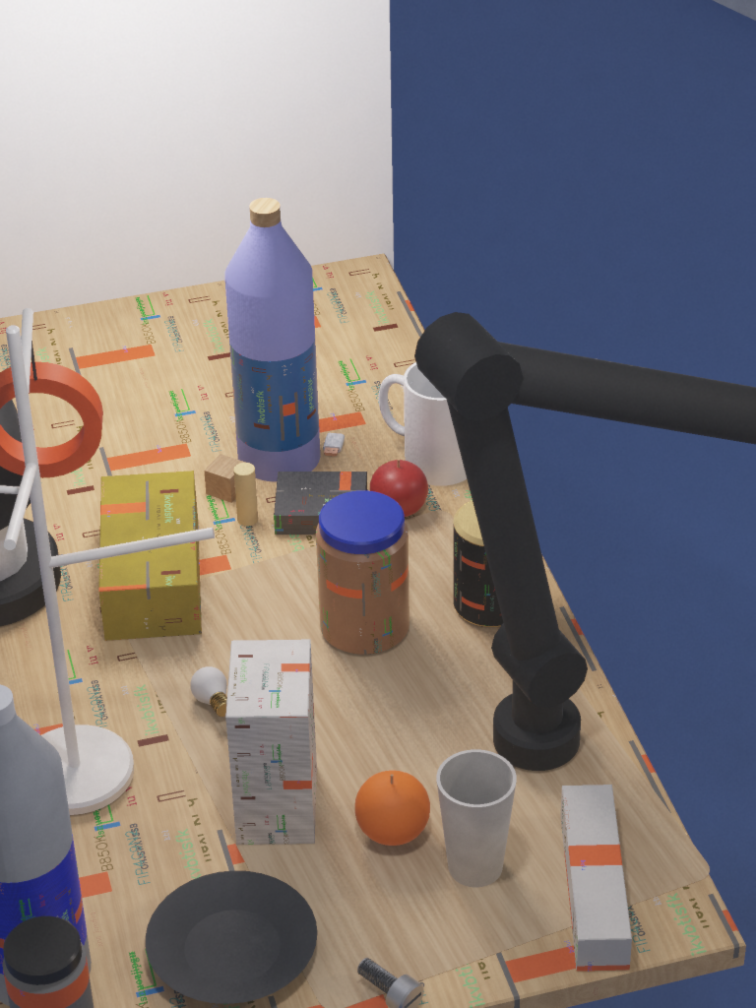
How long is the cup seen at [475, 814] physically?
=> approx. 0.4 feet
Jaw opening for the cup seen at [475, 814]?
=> approx. 0.2 feet
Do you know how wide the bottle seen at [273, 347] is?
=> approx. 0.3 feet
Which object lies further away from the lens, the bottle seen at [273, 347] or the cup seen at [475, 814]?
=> the bottle
